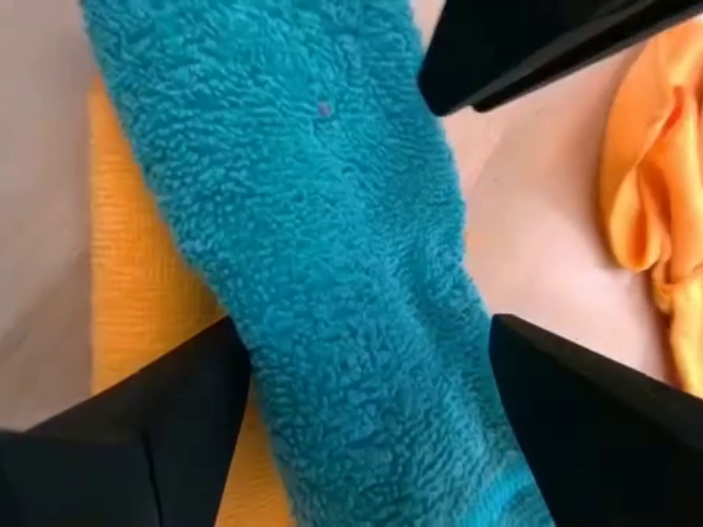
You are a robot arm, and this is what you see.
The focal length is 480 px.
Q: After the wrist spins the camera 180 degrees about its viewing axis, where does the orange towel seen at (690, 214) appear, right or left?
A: Left
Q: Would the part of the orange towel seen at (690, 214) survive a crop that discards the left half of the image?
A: Yes
